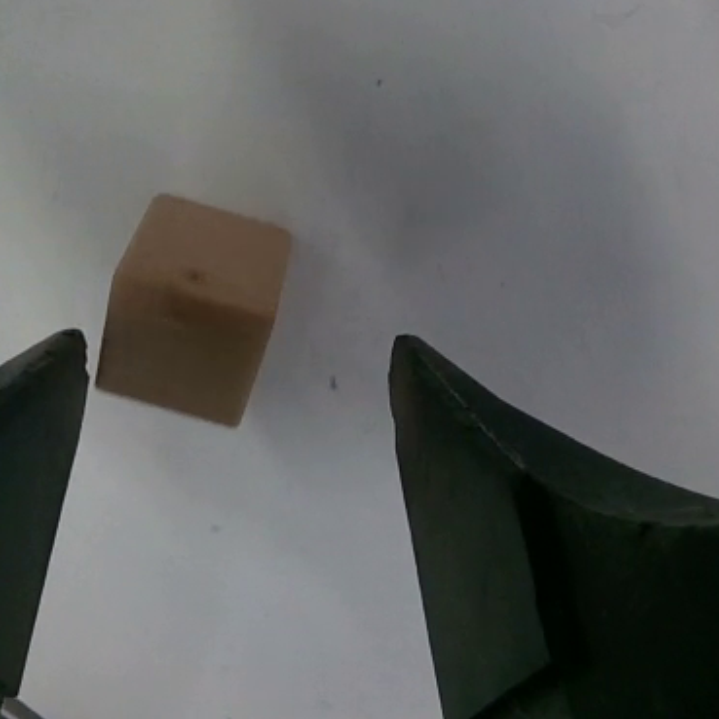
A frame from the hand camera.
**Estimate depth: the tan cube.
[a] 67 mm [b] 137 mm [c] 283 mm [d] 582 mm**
b

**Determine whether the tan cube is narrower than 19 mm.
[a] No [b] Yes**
a

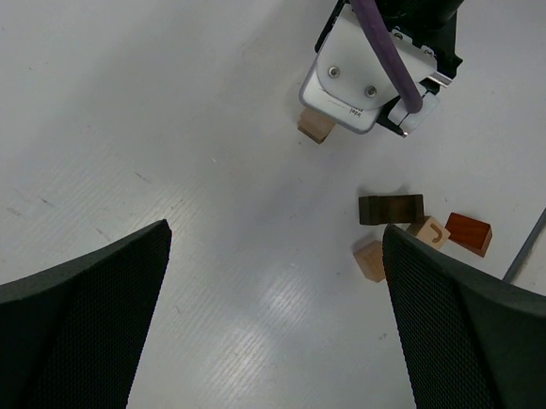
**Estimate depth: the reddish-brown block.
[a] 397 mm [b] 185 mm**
a

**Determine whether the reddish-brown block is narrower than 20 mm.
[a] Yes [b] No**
b

